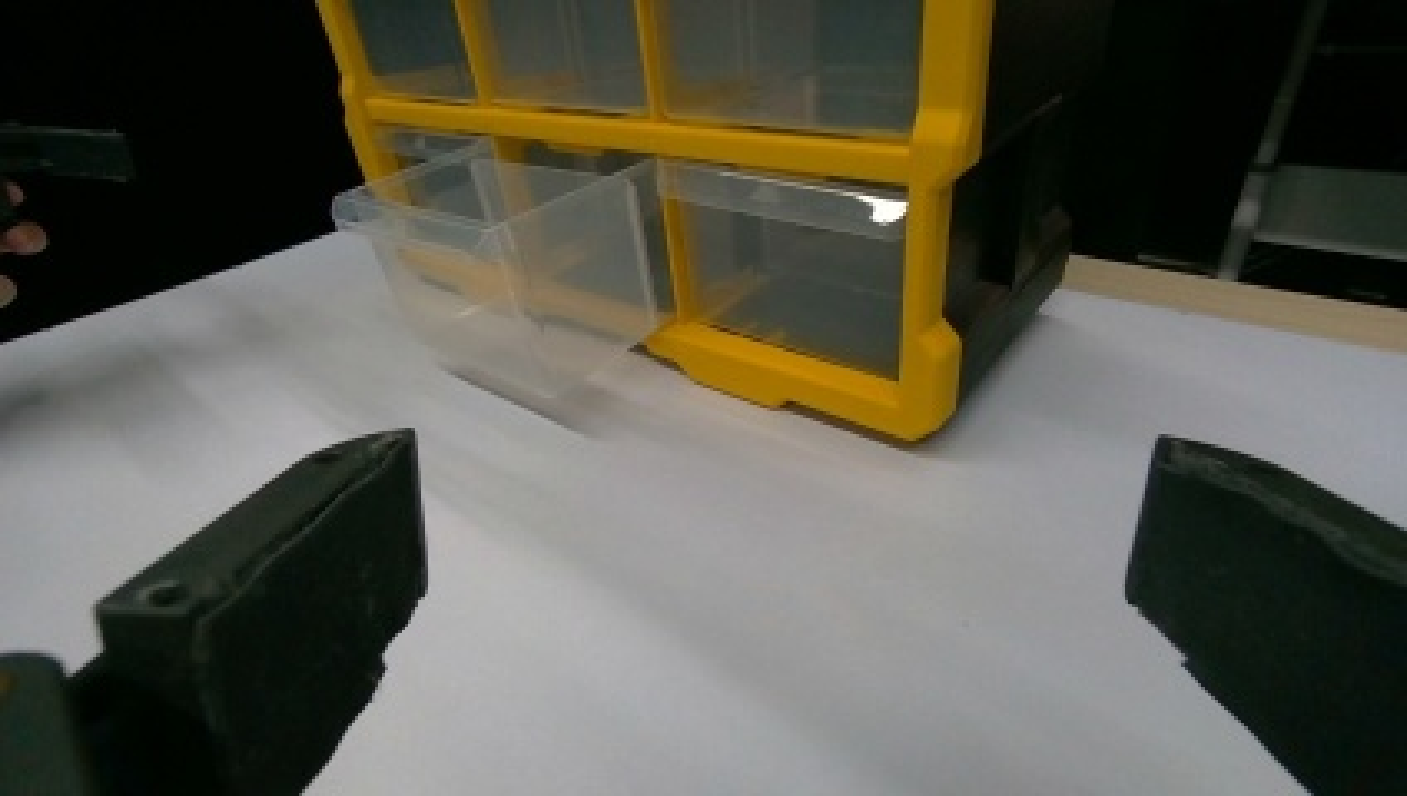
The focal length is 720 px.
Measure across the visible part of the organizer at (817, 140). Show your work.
Actual span ≈ 33.5 cm
Edges: (340, 220), (1066, 220)
Span in pixels = 1066 - 340 = 726 px
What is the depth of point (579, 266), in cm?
30.1
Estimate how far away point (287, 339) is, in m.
0.45
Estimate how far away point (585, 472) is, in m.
0.31
